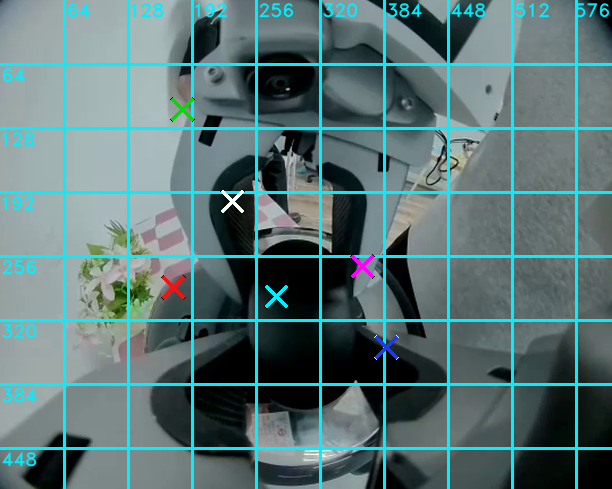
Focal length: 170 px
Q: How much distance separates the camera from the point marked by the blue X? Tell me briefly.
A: Somewhere near 0.062 m.
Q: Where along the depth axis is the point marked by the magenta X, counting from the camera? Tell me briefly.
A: Maybe 0.112 m.
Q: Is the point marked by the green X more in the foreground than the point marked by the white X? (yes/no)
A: no
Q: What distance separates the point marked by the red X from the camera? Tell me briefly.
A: 0.113 m.
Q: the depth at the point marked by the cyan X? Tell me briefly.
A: 0.090 m, roughly.
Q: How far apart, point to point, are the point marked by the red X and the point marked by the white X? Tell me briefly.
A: I get 0.089 m.
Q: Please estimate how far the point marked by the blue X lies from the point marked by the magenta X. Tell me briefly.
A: Straight line: 0.058 m.
